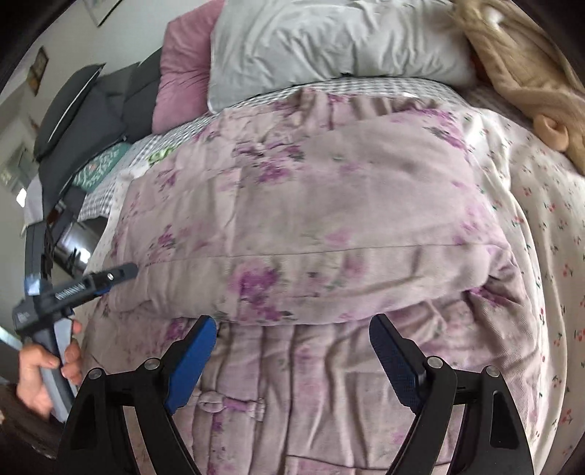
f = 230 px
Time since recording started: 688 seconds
**Question:** Between the quilted garment at pixel column 329, row 204 and the spot at column 184, row 166, what's closest to the camera?
**Answer:** quilted garment at pixel column 329, row 204

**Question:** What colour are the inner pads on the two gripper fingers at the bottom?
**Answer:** The pads are blue.

**Question:** How far is the small cloth loop fastening at pixel column 236, row 404 from me, looking through this camera in inches?
**Answer:** 5.7

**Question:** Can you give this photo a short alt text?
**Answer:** Gripper above folded floral clothing

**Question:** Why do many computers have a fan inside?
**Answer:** The fan moves air through the computer to keep its parts from overheating.

**Question:** At what distance from the camera does the spot at column 161, row 352 appear in inches?
**Answer:** 7.5

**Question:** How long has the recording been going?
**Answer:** It has been going for 688 seconds.

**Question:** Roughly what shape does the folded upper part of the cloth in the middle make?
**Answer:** A rounded rectangle

